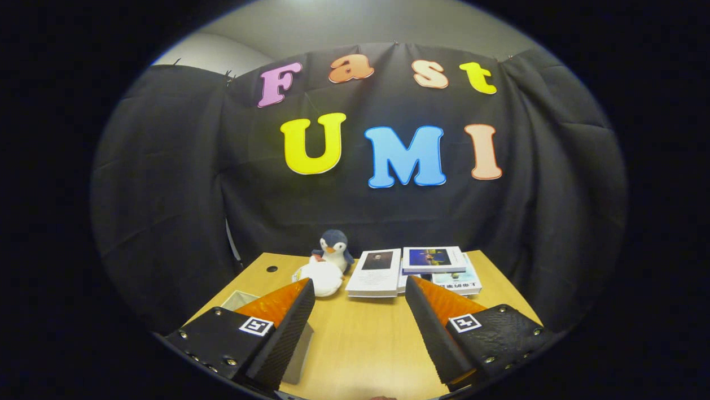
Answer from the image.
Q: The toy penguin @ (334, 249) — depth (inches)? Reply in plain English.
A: Around 26.5 inches.
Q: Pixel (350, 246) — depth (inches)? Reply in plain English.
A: Around 36.5 inches.
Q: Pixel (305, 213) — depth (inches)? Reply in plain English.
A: Around 36.6 inches.
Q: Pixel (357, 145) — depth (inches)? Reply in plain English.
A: Around 32.5 inches.
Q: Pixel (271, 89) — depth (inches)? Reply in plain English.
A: Around 32.3 inches.
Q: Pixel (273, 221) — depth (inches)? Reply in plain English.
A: Around 38.0 inches.
